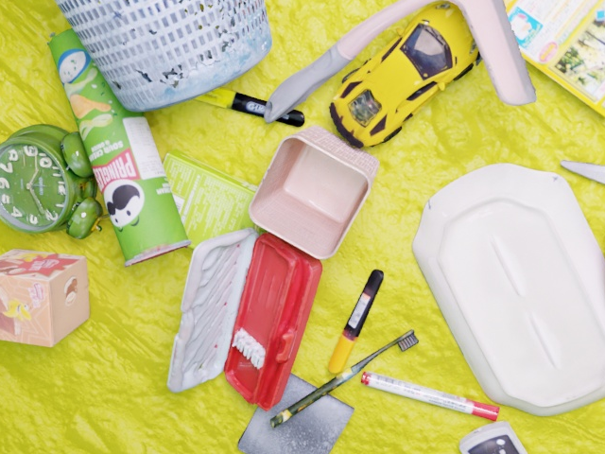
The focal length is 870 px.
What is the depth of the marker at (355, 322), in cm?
90.7
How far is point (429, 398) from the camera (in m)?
0.90
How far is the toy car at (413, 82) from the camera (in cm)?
78.3
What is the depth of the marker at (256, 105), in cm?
85.7
